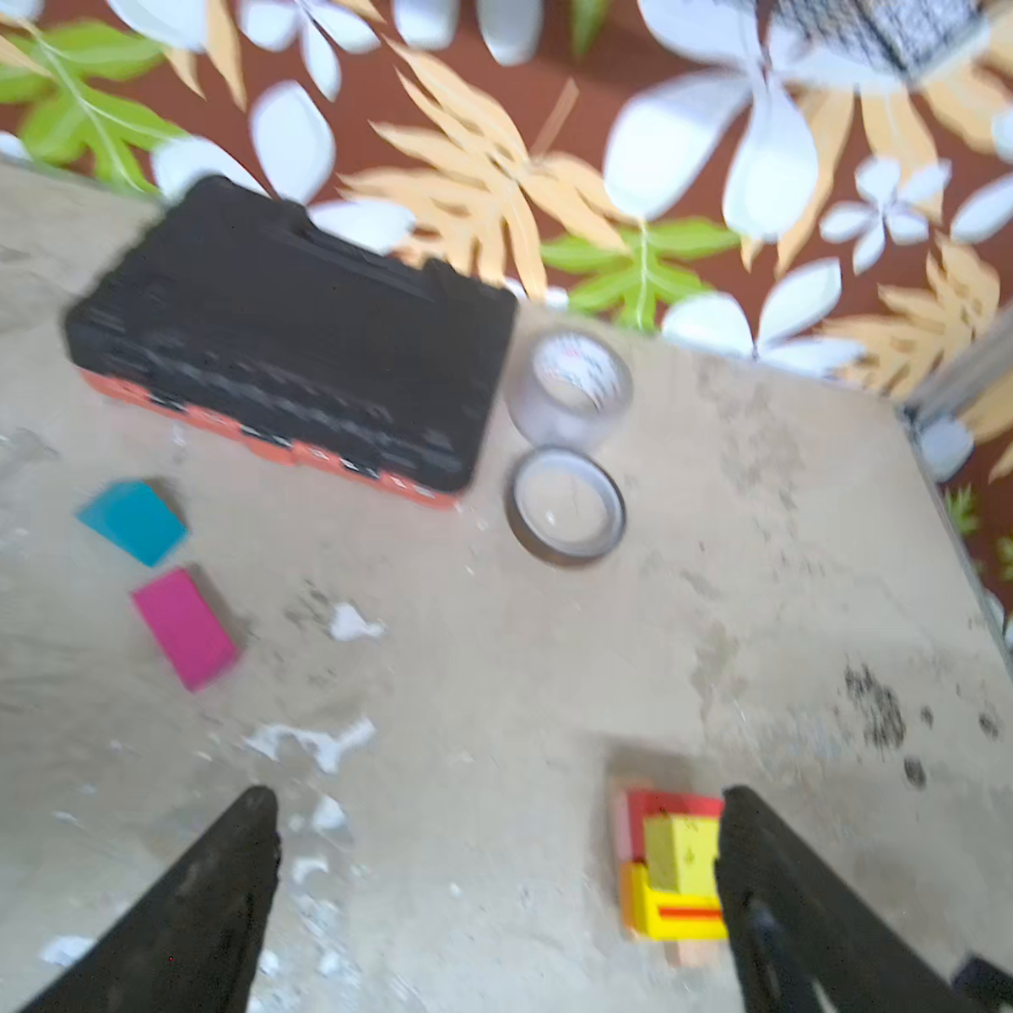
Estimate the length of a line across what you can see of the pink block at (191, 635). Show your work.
Actual span ≈ 6.2 cm
Edge pixels: (158, 579), (216, 676)
Span in the image = √((216 − 158)² + (676 − 579)²) = 113 px
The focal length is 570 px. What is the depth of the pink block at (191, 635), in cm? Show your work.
Distance = focal length × actual span / span in the image = 570 × 6.2 / 113 = 31.3 cm
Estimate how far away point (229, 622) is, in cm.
33.1
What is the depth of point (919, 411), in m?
0.666
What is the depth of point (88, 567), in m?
0.326
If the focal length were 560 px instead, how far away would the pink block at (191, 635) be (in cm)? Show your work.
Distance = focal length × actual span / span in the image = 560 × 6.2 / 113 = 30.7 cm
